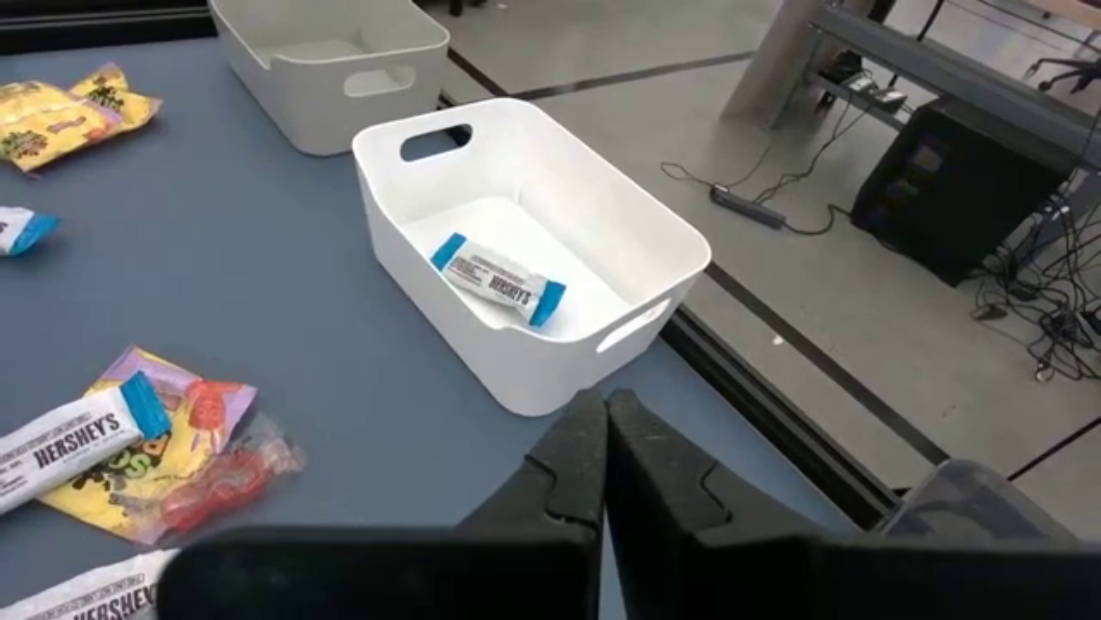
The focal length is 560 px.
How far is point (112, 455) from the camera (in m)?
0.247
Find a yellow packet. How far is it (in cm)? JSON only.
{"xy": [52, 123], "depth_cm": 37.6}
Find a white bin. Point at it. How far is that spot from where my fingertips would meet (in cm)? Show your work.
Where the fingertips would meet: pixel (608, 409), depth: about 10.9 cm
White bin: pixel (522, 190), depth: about 42.5 cm
Ahead = object depth - fingertip depth = 42.5 - 10.9 = 31.6 cm
Right of the fingertips: about -3.5 cm
Down from the fingertips: about -11.3 cm
Distance = sqrt(ahead^2 + right^2 + down^2) = sqrt(31.6^2 + (-3.5)^2 + (-11.3)^2) = 33.7 cm
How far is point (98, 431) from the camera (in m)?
0.243
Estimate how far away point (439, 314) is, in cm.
32.3
